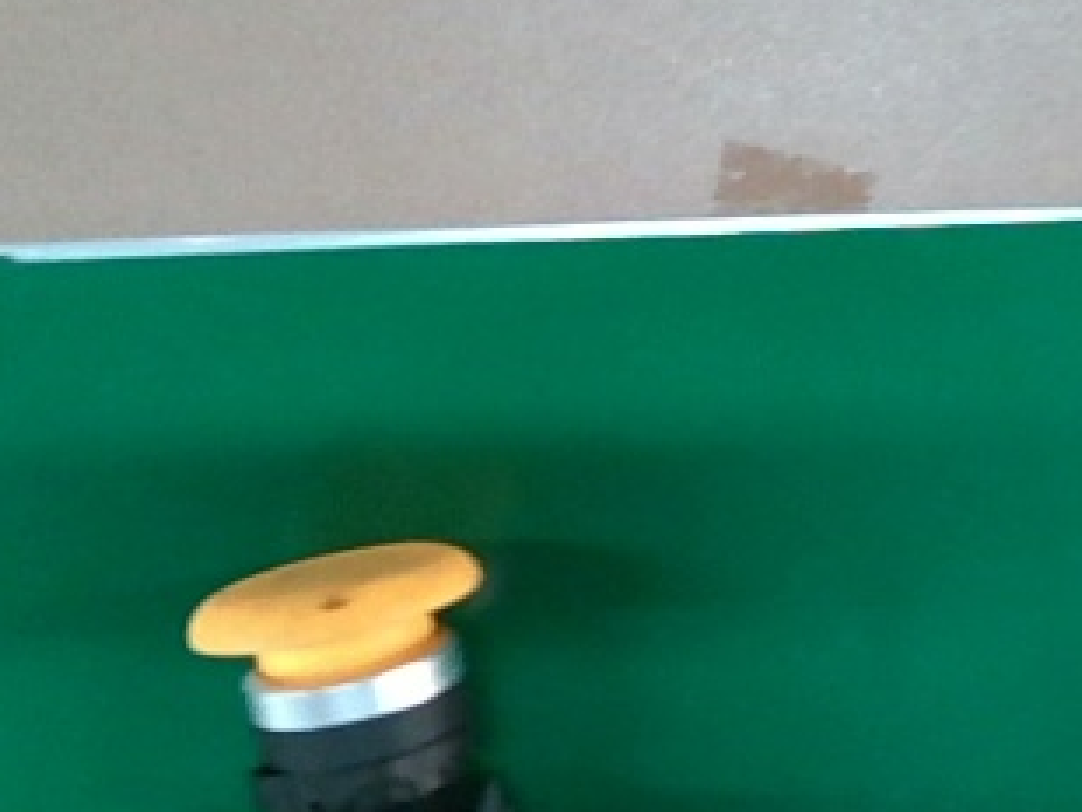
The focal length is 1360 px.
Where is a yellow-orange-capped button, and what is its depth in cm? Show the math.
Location: (341, 617)
Opposite edges: (192, 646), (474, 590)
Apparent span = √((474 − 192)² + (646 − 590)²) = 288 px
True span ≈ 3.9 cm
Depth = focal length × true span ÷ apparent span = 1360 × 3.9 ÷ 288 = 18.4 cm
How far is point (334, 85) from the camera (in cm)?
25.5
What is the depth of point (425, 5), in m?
0.25
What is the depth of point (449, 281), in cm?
19.0
